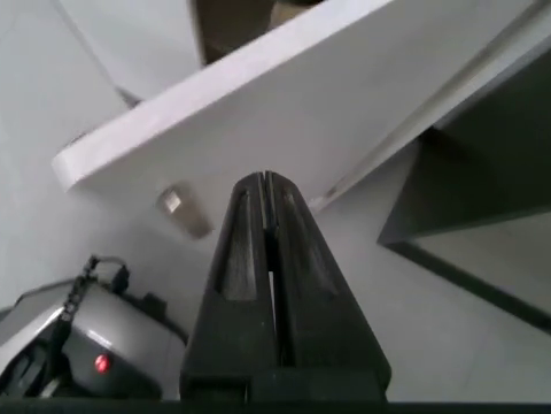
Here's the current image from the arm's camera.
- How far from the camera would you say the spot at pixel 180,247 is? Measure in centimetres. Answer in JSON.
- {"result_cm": 95.5}
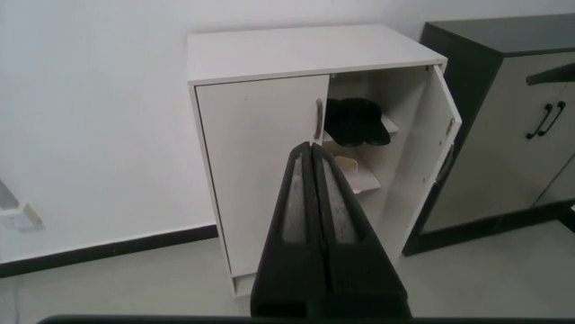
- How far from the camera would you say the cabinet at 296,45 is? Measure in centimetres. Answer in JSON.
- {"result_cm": 66.5}
